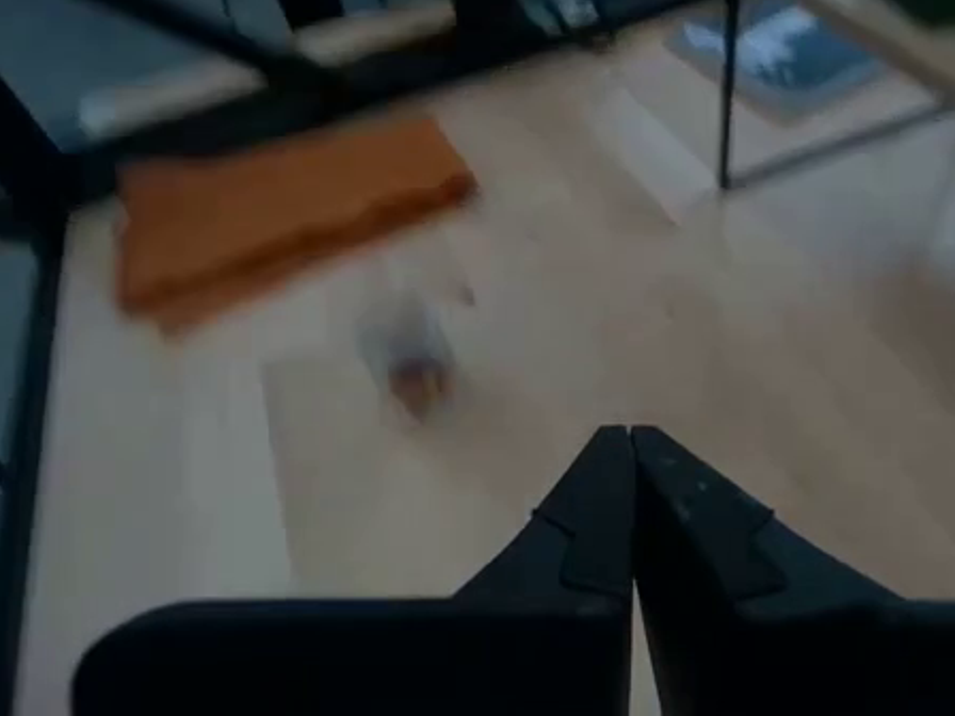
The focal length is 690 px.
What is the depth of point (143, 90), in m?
0.624
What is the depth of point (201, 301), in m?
0.428
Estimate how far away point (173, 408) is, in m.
0.377
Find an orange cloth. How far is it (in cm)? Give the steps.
Location: (252, 214)
Edges: (118, 264), (433, 123)
Apparent size = √((433 - 118)² + (264 - 123)²) = 345 px
True size ≈ 23.2 cm
Depth = focal length · true size / apparent size = 690 · 23.2 / 345 = 46.4 cm
